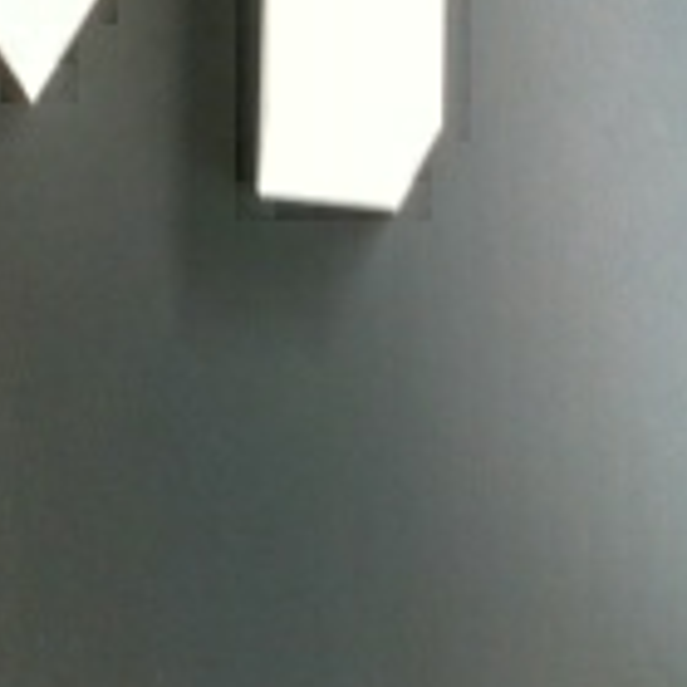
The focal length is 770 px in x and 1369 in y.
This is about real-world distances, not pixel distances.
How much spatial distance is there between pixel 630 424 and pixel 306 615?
7.6 cm

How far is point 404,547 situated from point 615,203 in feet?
0.213

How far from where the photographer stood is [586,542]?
0.172 meters

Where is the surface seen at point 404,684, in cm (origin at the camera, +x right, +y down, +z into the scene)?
(1.3, 4.0, 16.2)

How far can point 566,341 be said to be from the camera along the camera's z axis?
0.175 m

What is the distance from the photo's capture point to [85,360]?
0.155m

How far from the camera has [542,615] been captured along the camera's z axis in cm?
16.9

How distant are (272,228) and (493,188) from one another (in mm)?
49

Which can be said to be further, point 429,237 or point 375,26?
point 429,237

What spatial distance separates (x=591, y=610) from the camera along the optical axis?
0.170 meters

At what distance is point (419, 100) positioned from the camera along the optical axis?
0.147m

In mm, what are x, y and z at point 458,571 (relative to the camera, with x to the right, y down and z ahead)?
(25, 27, 167)

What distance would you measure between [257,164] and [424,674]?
2.71 inches

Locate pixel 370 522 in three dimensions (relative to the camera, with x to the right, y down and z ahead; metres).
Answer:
(0.006, 0.021, 0.165)

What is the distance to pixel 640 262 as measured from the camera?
0.591 feet

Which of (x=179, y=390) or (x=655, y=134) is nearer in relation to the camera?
(x=179, y=390)

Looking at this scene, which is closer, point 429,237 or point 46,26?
point 46,26

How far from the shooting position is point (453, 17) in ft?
0.578

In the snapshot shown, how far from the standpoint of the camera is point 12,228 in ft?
0.508

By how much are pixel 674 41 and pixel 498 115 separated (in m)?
0.043

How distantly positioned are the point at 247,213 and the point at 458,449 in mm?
54
